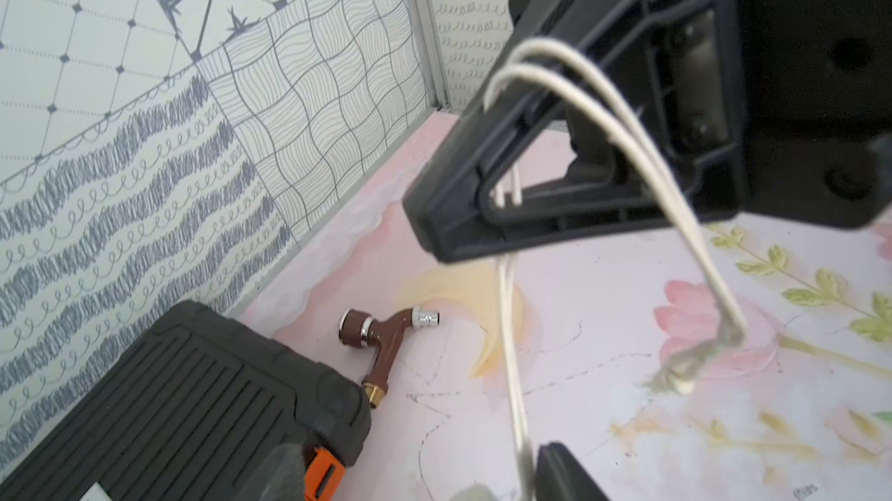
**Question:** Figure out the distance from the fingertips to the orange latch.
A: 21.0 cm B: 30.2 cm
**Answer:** B

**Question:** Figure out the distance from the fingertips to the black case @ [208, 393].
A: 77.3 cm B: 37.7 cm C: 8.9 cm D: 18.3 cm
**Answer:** B

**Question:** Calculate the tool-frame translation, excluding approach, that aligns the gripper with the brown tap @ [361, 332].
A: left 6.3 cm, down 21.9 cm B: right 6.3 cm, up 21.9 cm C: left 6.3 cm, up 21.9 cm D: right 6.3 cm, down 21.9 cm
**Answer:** A

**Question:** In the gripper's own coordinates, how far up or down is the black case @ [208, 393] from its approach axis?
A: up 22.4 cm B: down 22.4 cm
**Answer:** B

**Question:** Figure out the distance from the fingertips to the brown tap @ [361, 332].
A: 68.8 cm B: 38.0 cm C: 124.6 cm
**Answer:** B

